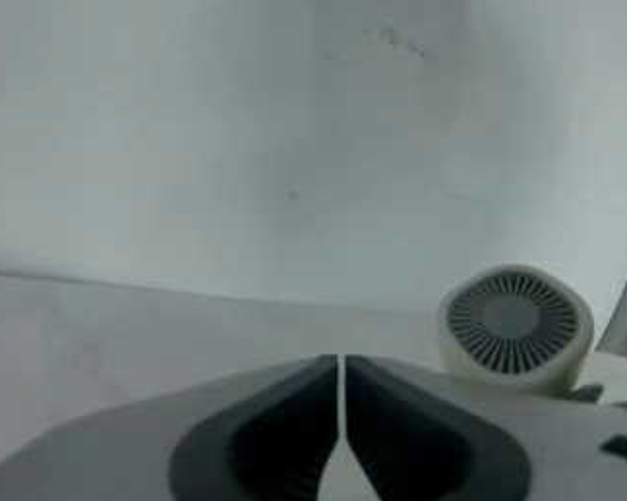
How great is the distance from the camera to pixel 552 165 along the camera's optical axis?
35.8 centimetres

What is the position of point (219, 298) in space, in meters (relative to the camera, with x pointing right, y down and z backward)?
(-0.101, 0.053, -0.312)

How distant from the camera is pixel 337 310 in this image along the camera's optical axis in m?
0.35

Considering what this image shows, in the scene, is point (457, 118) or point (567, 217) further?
point (567, 217)

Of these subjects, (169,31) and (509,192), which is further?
(509,192)

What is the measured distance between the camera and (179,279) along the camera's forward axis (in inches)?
11.76

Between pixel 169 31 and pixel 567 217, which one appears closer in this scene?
pixel 169 31

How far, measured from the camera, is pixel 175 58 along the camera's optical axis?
221 mm

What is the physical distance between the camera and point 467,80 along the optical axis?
28.0 centimetres

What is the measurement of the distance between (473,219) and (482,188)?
0.144ft

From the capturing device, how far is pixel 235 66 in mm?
234

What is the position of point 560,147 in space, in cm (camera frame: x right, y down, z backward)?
(39.0, -15.6, -35.0)

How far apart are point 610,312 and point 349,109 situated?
990 millimetres

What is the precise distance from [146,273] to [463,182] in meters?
0.38

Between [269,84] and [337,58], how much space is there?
0.07 m

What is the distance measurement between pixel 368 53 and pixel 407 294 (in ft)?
0.97

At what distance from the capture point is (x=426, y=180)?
317mm

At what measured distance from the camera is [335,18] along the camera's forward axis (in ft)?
0.76

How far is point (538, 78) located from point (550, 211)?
0.723 feet

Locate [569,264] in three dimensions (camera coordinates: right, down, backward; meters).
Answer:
(0.511, 0.041, -0.462)

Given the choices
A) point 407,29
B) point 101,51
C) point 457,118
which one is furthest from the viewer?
point 457,118

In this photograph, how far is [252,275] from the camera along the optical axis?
31.4cm

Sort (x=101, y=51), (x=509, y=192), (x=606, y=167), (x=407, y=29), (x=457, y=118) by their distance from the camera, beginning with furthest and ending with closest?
1. (x=606, y=167)
2. (x=509, y=192)
3. (x=457, y=118)
4. (x=407, y=29)
5. (x=101, y=51)
